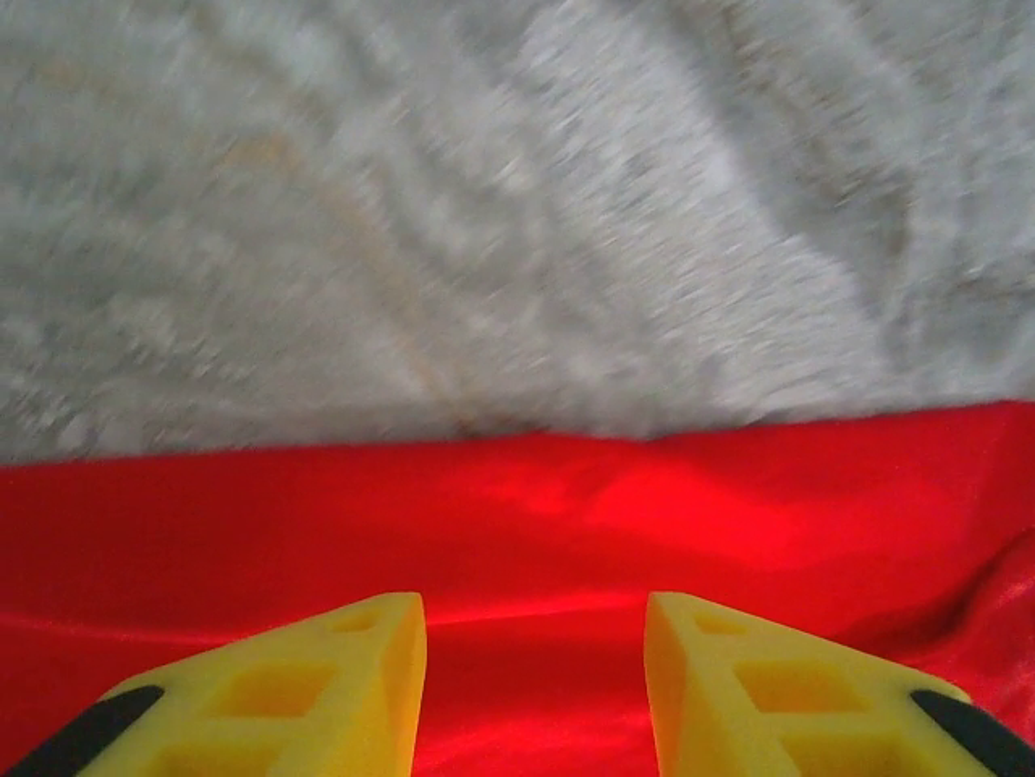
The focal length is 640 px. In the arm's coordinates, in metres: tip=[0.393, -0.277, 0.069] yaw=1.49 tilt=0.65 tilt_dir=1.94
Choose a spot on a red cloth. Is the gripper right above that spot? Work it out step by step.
Red cloth: at (878, 534)
Spot straight below the gripper: (415, 532)
Gap right in the image ≈ 0.179 m
Gap up in the image ≈ -0.044 m
Image right, in the arm's axes = (cos(yaw), sin(yaw)) = (cos(1.49), sin(1.49)) = (0.081, 0.997)
Image up, in the arm's axes = (-sin(yaw), cos(yaw)) = (-0.997, 0.081)
Move = gap right × image right + gap up × image up = 0.179 × (0.081, 0.997) + (-0.044) × (-0.997, 0.081) = (0.058, 0.175) m
Goal = tip + move = (0.393, -0.277) + (0.058, 0.175) = (0.451, -0.102) m
Distance to move = √(0.058² + 0.175²) = 0.184 m
Lined up (within 0.02 m)? 0.184 ≥ 0.02, so no
